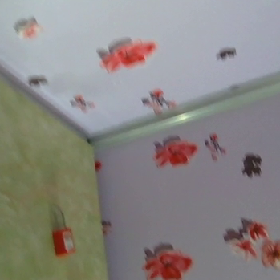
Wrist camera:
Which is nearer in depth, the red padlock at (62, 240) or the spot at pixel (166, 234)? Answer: Should be the red padlock at (62, 240).
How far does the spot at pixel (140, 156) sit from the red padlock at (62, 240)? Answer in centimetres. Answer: Looks like 36.2 centimetres.
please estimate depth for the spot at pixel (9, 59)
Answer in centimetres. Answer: About 57.8 centimetres.
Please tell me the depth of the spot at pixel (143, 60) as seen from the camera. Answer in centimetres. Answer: I'd estimate 66.0 centimetres.
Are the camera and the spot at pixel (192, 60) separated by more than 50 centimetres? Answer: yes
